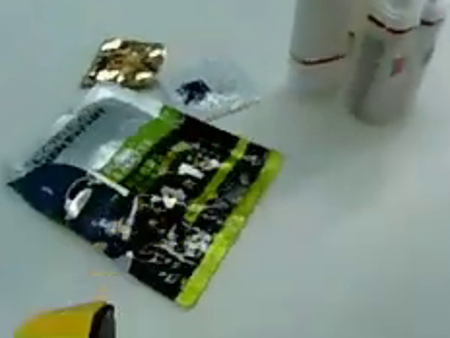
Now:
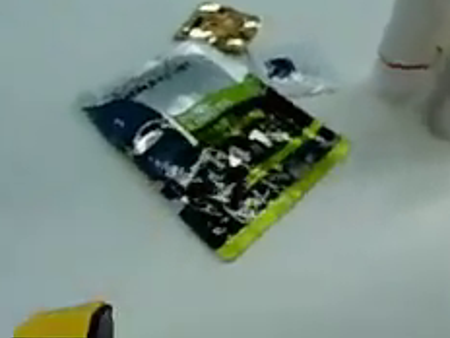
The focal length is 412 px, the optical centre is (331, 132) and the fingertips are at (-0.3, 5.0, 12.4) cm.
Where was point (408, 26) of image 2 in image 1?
[314, 18]
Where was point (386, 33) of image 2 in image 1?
[295, 31]
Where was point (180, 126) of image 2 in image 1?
[107, 179]
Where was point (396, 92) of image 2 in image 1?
[316, 89]
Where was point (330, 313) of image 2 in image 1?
[308, 335]
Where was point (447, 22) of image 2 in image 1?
[354, 6]
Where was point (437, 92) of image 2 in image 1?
[358, 80]
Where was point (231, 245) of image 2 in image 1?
[188, 290]
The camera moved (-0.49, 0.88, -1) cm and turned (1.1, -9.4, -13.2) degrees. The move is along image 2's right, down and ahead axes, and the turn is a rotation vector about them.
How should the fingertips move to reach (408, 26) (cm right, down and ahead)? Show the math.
Match in image 1: (314, 18)
Lens distortion: small
Without the rotation = (314, 18) rotated by (-1.1, 9.4, 13.2) degrees = (407, 32)
Disparity in y = 32 - 26 = 6 px, too small to triangulate
Depth: about 27.9 cm
Right of the camera: about 5.4 cm
Down from the camera: about -7.5 cm
From the fingertips = (right, down, depth) - fingertips = (5.4, -7.5, 27.9) - (-0.3, 5.0, 12.4) = (5.7, -12.5, 15.5) cm
Would the fingertips close on that exact spot? no
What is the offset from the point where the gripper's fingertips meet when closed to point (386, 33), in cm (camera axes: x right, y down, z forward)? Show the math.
Match in image 1: (295, 31)
Lens distortion: small
Without the rotation = (295, 31) rotated by (-1.1, 9.4, 13.2) degrees = (385, 41)
Disparity in y = 41 - 33 = 8 px, too small to triangulate
Depth: about 29.5 cm
Right of the camera: about 4.1 cm
Down from the camera: about -7.2 cm
From the fingertips = (right, down, depth) - fingertips = (4.1, -7.2, 29.5) - (-0.3, 5.0, 12.4) = (4.4, -12.2, 17.1) cm
Would the fingertips close on that exact spot? no
